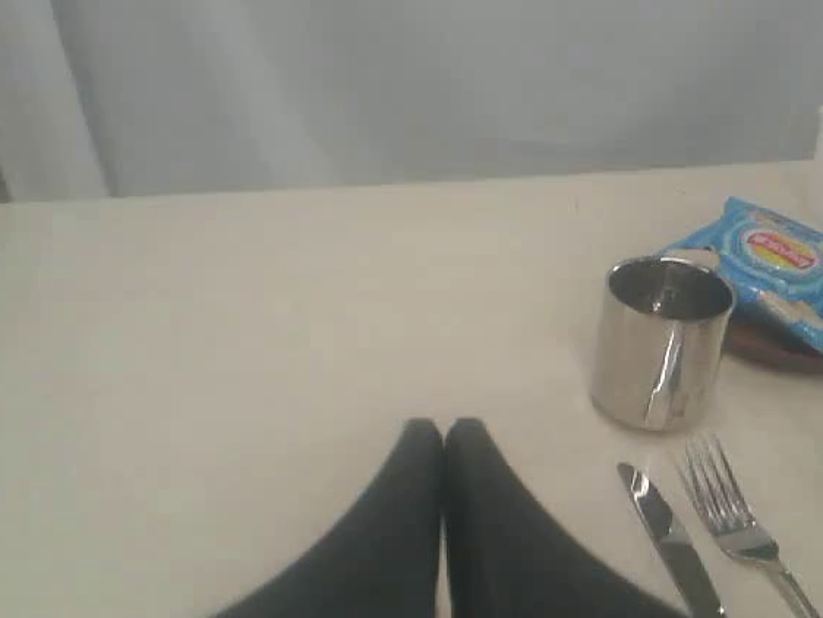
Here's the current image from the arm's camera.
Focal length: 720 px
Determine the length of the cup.
Answer: 97 millimeters.
For this photo, is the blue chip bag or the fork closer to the camera?
Answer: The fork.
How much is the width of the cup?
Answer: 62 millimeters.
Which one is more distant from the lens: the cup or the knife?
Answer: The cup.
